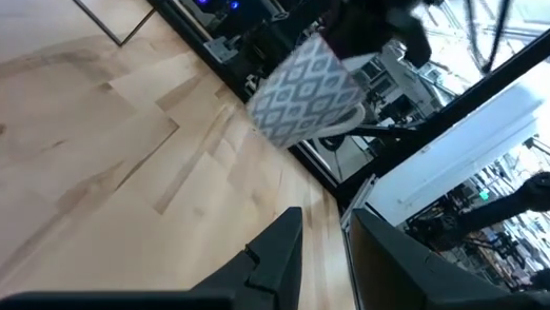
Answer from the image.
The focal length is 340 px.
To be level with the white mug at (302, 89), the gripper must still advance 23cm.
